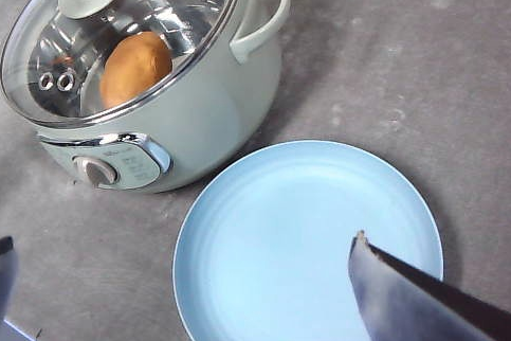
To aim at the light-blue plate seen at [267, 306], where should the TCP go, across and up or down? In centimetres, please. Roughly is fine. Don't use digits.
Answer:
right six centimetres and down seventeen centimetres
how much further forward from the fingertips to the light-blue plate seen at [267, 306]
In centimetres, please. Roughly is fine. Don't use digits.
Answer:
nineteen centimetres
